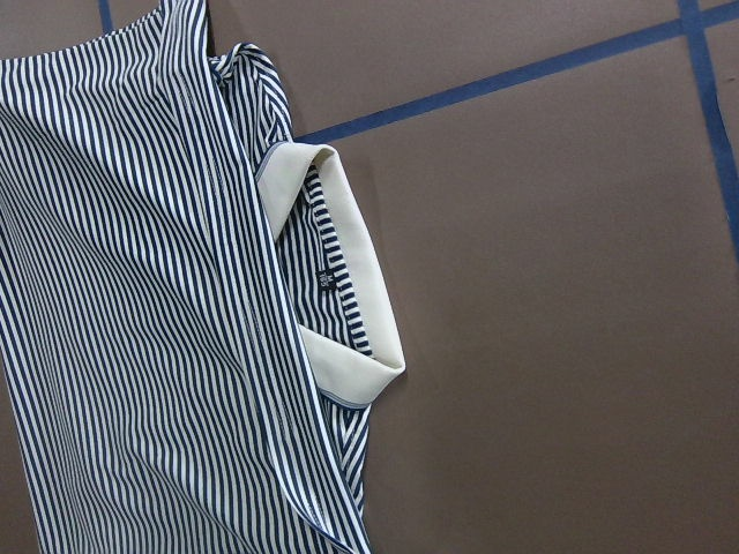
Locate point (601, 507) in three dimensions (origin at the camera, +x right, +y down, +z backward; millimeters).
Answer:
(136, 137, -315)

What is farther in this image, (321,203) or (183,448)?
(183,448)

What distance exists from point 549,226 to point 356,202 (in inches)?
4.92

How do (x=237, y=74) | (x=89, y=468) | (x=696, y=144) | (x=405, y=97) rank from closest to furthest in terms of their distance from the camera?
1. (x=696, y=144)
2. (x=405, y=97)
3. (x=237, y=74)
4. (x=89, y=468)

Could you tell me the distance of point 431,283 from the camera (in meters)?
0.348

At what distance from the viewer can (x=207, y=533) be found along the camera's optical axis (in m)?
0.390

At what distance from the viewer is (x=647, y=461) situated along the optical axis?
1.010 ft

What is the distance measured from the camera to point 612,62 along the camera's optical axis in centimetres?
31.5

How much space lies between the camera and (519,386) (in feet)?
1.083

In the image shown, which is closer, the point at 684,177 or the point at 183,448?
the point at 684,177

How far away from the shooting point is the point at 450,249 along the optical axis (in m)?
0.344

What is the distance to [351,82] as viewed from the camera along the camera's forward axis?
366 millimetres

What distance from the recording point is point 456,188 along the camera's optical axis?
1.125ft

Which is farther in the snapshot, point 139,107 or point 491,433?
point 139,107

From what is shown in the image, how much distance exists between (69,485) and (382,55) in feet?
1.362

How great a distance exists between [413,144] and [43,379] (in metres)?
0.359

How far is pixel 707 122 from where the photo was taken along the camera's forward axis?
0.300m

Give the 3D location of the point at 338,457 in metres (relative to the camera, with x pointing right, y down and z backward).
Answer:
(-0.021, 0.120, -0.352)

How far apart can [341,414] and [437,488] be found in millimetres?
78

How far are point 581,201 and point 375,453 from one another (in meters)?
0.208

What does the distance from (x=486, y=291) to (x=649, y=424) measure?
0.392ft

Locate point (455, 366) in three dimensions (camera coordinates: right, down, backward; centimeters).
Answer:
(5.4, 5.8, -34.2)

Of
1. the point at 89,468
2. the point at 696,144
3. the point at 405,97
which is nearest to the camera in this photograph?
the point at 696,144
